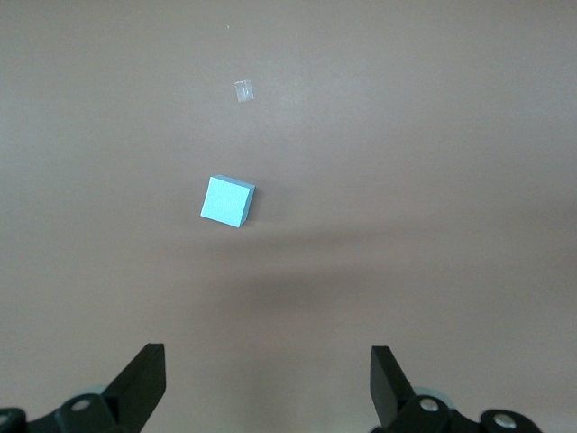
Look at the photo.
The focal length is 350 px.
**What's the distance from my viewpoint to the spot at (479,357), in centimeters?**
60.9 cm

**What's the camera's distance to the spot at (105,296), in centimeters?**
59.6 cm

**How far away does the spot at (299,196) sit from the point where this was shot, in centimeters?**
56.3 cm

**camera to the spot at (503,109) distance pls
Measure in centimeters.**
53.5 cm

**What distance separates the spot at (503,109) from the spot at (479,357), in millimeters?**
419 mm

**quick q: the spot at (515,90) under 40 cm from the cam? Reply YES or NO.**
NO

